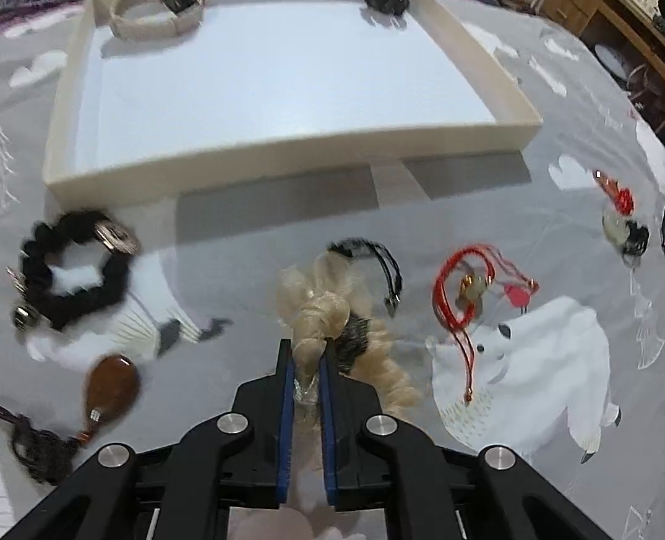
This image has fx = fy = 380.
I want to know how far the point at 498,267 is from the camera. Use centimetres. It's roughly 22.1 centimetres from the lens.
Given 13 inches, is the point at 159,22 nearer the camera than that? yes
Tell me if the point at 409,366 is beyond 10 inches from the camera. no
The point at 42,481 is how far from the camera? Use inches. Somewhere near 4.6 inches.
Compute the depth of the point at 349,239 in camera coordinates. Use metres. Roughly 0.207 metres.
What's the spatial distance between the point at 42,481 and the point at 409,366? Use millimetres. They're about 189 millimetres apart.
